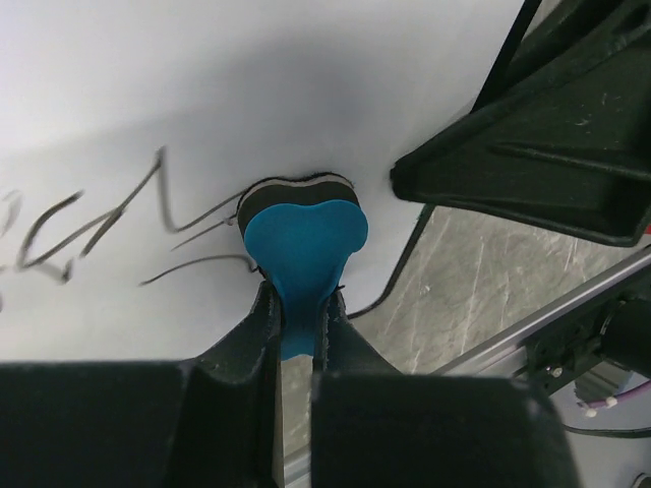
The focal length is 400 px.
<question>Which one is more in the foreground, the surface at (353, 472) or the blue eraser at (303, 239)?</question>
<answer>surface at (353, 472)</answer>
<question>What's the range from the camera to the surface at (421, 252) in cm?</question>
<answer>27.6</answer>
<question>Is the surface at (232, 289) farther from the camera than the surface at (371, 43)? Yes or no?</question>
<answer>yes</answer>
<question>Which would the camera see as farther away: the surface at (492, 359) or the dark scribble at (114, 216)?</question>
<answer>surface at (492, 359)</answer>
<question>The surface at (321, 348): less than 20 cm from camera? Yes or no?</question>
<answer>yes</answer>
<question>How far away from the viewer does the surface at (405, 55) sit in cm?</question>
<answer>11.9</answer>
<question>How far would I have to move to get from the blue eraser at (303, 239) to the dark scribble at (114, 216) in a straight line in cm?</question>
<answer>5.8</answer>
